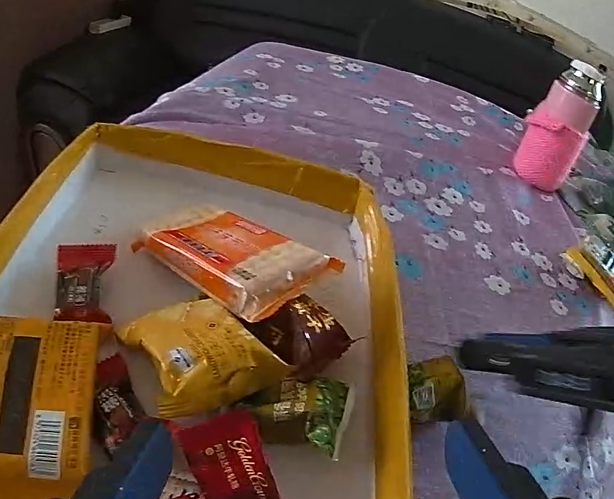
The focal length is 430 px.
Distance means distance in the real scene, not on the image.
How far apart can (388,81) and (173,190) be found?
474mm

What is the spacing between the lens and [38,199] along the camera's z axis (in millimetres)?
232

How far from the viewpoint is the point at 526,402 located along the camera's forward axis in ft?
0.826

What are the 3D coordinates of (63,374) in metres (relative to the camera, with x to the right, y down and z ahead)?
(-0.108, 0.052, 0.161)

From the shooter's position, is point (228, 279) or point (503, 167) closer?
point (228, 279)

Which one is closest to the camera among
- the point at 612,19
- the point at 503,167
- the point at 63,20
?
the point at 503,167

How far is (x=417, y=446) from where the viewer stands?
212 millimetres

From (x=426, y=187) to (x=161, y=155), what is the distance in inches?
9.80

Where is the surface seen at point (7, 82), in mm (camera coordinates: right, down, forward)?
(-883, -537, 981)

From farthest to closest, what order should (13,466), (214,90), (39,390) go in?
(214,90) > (39,390) > (13,466)

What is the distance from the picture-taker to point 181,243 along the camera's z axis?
0.758 feet

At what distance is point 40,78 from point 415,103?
109.1cm

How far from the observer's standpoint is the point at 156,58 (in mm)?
1364

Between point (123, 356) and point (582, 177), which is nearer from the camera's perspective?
point (123, 356)

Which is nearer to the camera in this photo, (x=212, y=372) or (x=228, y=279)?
(x=212, y=372)

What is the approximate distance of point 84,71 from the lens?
3.604 ft

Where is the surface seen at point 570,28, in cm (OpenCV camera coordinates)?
(108.1, -97.0, 137.3)

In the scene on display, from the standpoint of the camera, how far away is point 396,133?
51.4 cm

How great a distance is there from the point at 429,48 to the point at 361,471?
1521mm

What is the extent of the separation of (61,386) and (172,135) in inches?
8.11

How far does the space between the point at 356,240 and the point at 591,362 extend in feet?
0.659

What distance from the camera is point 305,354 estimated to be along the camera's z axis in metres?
0.210

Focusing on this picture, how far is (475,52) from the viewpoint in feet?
4.495
